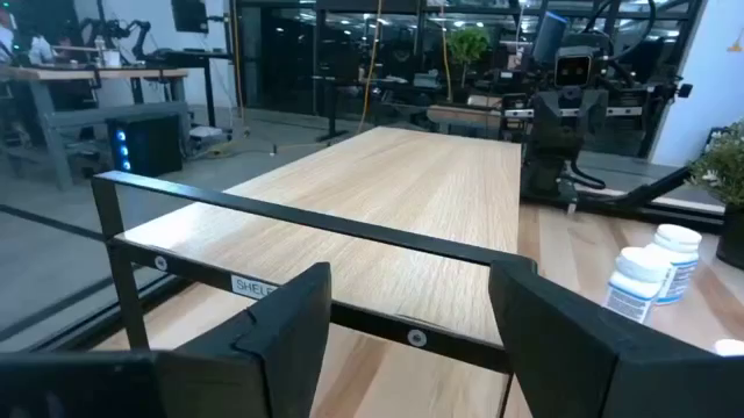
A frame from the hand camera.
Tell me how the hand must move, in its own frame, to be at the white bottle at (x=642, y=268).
Move 231 millimeters to the right, 108 millimeters down and 205 millimeters forward.
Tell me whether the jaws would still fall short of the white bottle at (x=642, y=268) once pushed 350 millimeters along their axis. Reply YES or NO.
NO
